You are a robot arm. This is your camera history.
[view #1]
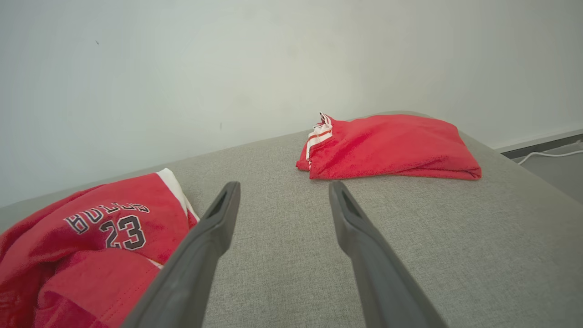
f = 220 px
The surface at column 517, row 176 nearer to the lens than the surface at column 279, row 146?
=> Yes
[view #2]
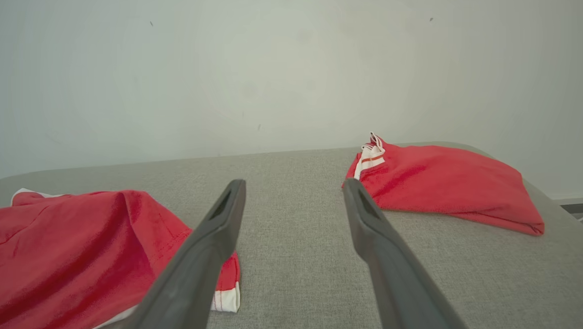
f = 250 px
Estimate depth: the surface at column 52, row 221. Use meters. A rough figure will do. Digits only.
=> 0.21
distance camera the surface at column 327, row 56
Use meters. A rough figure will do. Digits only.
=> 0.49
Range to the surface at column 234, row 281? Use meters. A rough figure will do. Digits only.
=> 0.21
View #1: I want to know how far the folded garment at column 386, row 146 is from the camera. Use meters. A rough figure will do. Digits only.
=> 0.27
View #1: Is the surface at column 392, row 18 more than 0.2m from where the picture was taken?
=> Yes
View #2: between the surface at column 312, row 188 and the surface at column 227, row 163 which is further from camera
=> surface at column 227, row 163
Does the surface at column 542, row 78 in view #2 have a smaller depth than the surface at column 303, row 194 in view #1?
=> No
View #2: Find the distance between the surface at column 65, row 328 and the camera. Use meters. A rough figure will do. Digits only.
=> 0.19
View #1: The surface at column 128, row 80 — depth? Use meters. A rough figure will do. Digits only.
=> 0.48
